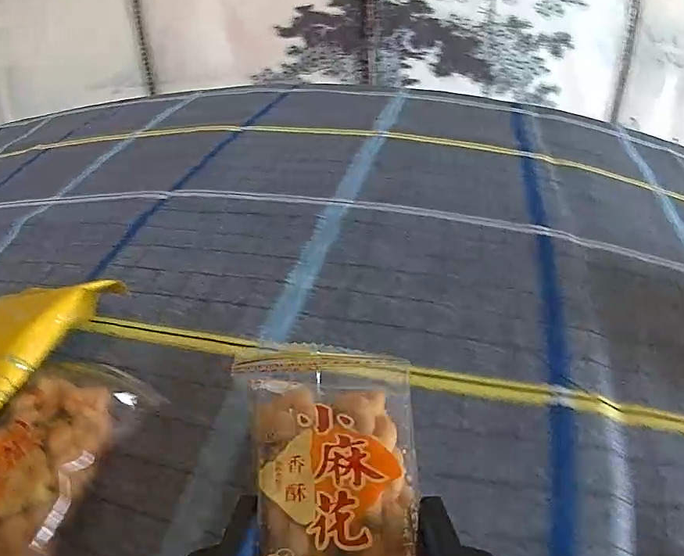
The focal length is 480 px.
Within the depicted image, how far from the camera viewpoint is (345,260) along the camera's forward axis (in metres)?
0.211

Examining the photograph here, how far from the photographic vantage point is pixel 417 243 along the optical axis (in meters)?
0.221

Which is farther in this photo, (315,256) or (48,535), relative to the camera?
(315,256)

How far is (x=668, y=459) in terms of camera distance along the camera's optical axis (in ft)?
0.413

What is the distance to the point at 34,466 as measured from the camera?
0.109m

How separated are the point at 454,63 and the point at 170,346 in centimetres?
82.3

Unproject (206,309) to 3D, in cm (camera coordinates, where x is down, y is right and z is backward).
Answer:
(1.1, -5.4, -18.8)

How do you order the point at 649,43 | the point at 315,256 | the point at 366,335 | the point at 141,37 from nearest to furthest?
the point at 366,335, the point at 315,256, the point at 649,43, the point at 141,37

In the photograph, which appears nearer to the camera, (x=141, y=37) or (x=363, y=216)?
(x=363, y=216)

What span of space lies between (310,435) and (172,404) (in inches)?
2.42

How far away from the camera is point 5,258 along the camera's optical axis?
23.7 centimetres

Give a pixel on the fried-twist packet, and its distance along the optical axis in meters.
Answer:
[336, 514], 0.097 meters

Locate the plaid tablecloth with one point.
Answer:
[504, 279]

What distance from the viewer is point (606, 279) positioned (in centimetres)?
20.2

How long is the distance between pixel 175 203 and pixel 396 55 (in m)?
0.698

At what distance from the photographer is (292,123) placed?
358 mm

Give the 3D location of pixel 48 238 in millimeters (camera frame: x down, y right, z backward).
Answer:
(-32, -173, -249)

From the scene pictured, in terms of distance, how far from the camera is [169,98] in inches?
18.20

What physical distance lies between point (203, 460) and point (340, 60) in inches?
33.68
